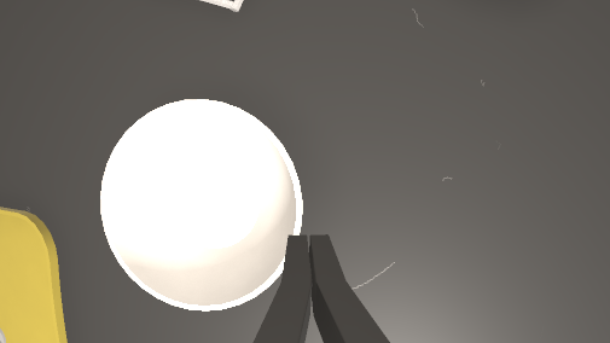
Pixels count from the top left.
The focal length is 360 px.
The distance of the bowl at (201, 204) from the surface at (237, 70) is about 8.5 cm.
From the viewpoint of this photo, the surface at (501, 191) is 21.3 cm away.
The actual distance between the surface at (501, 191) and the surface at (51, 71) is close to 33.0 cm.
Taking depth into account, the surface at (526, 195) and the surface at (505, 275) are 5.8 cm apart.
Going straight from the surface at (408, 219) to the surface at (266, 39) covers 14.2 cm.
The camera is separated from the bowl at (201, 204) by 20.8 cm.
